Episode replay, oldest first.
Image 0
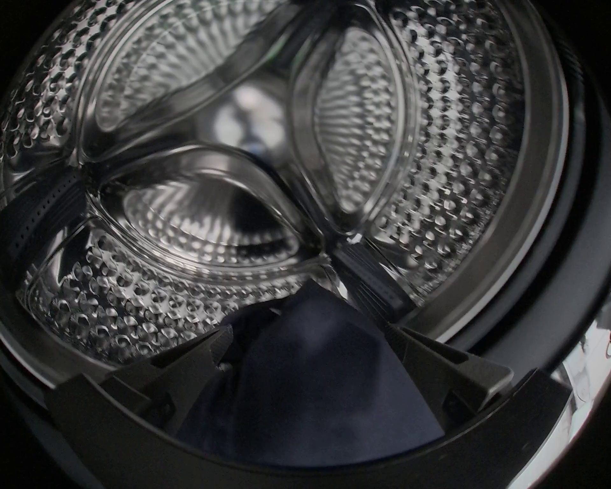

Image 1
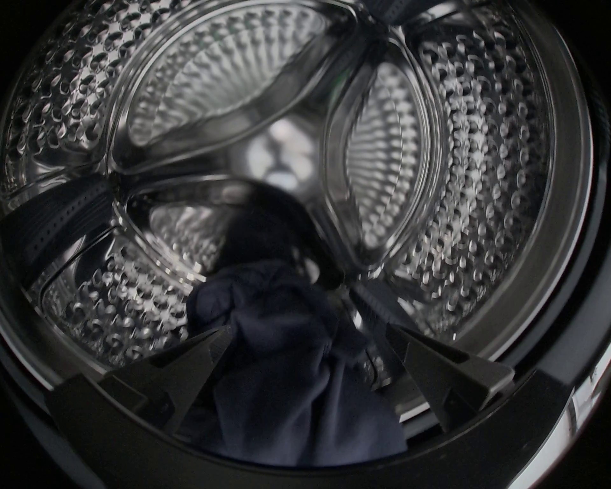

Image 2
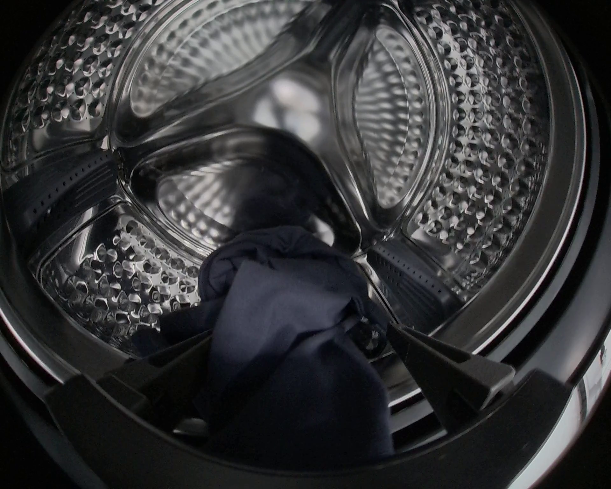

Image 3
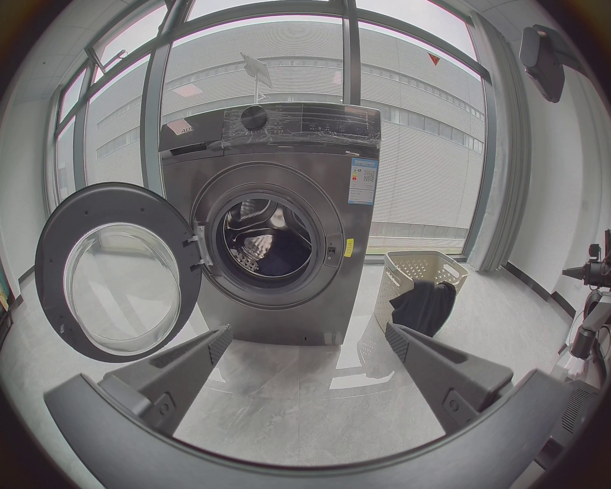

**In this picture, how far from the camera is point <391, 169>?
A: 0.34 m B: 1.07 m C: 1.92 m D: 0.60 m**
B

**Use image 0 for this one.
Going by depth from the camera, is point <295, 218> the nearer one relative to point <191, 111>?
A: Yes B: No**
B

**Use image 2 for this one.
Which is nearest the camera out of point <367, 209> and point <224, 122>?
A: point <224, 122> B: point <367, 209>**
A

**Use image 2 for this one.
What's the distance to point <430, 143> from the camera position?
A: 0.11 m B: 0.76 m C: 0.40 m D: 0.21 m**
D

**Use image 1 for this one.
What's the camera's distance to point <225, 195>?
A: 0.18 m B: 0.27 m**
A

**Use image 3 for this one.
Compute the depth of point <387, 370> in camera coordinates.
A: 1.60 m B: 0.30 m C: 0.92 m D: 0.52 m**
D

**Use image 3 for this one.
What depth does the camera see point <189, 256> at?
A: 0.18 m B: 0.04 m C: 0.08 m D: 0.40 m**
D

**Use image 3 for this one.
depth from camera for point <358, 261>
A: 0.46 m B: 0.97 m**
A

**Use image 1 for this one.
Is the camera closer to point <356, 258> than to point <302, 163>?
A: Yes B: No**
B

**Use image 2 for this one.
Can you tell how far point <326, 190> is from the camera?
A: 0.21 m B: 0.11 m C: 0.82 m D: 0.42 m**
A

